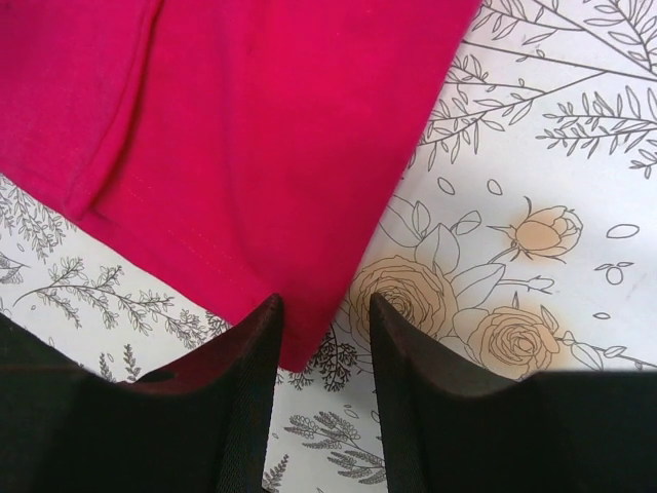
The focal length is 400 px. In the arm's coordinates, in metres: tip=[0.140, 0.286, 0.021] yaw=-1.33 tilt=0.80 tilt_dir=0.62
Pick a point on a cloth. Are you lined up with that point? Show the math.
Cloth: at (252, 123)
Where the gripper would land if lowered vertically: (329, 299)
Offset right in the picture ≈ -0.029 m
Offset up in the picture ≈ 0.066 m
Picture right, in the arm's axes = (cos(yaw), sin(yaw)) = (cos(-1.33), sin(-1.33)) = (0.238, -0.971)
Picture up, in the arm's axes = (-sin(yaw), cos(yaw)) = (0.971, 0.238)
Move = offset right × picture right + offset up × picture up = -0.029 × (0.238, -0.971) + 0.066 × (0.971, 0.238) = (0.057, 0.044) m
New position = tip + move = (0.140, 0.286) + (0.057, 0.044) = (0.197, 0.330) m
Distance to move = √(0.057² + 0.044²) = 0.072 m
Lined up (within 0.02 m)? 0.072 ≥ 0.02, so no
